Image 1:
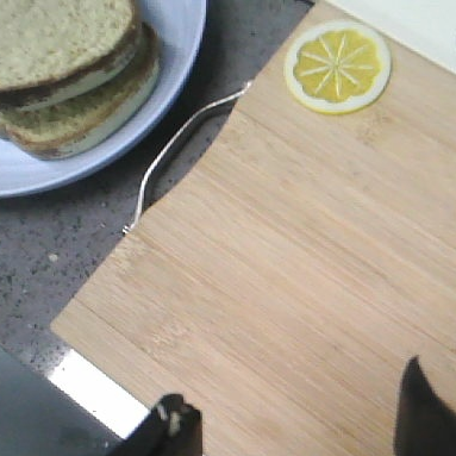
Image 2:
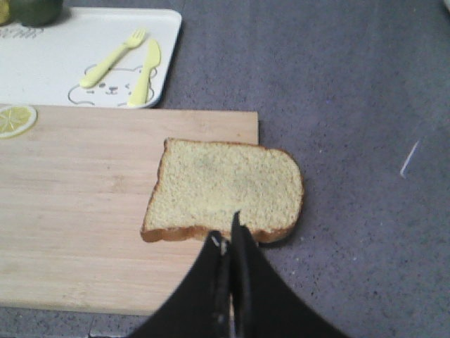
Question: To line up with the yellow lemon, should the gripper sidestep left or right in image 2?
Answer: left

